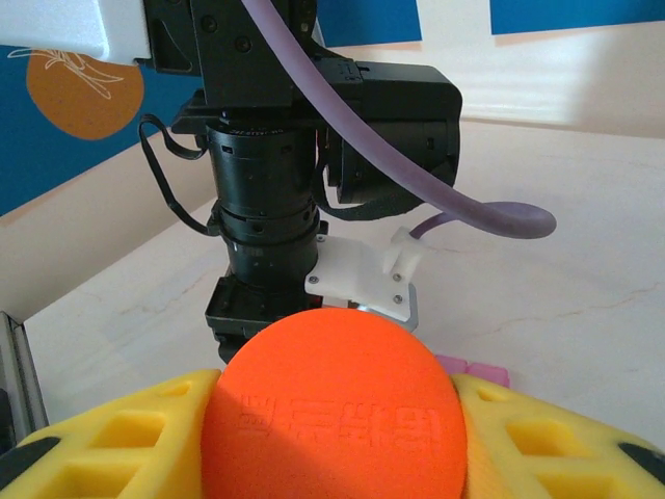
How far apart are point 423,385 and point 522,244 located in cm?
39.0

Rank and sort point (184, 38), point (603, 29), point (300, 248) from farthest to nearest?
point (603, 29), point (300, 248), point (184, 38)

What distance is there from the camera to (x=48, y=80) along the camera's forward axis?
59.3 centimetres

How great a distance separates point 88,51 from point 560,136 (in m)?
0.57

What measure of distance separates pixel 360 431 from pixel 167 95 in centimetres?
76.1

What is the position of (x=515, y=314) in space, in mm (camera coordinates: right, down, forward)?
(163, 57, 358)

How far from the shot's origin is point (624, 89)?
0.50 metres

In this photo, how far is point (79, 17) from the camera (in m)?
0.16

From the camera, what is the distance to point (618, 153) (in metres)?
0.49

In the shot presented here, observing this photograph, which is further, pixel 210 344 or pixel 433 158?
pixel 210 344

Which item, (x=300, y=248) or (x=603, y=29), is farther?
(x=603, y=29)

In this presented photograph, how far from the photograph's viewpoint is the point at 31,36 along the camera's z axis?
163 mm

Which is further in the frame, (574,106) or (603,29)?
(574,106)

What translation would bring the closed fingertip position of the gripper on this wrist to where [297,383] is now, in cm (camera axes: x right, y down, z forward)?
(-0.8, -0.8, -1.6)

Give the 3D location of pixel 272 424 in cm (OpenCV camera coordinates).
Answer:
(-1.0, 3.1, 7.2)

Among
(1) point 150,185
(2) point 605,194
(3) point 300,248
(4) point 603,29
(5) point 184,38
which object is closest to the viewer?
(5) point 184,38

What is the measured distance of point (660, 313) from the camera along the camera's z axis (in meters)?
0.32

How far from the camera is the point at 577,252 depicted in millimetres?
391

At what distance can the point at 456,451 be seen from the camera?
6.1cm

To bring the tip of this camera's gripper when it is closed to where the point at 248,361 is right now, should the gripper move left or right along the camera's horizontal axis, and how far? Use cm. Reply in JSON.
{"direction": "left", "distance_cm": 1.7}

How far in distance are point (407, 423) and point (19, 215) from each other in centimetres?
73.7

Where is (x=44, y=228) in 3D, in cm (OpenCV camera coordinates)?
(-45.5, -3.4, 64.3)

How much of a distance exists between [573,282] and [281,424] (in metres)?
0.37

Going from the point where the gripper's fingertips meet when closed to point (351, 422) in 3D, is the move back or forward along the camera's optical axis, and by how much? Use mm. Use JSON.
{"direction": "back", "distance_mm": 22}

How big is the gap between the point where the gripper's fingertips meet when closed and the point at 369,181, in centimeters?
13.8

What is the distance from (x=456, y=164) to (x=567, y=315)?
0.703 feet

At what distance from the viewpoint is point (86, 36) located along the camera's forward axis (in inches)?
6.28
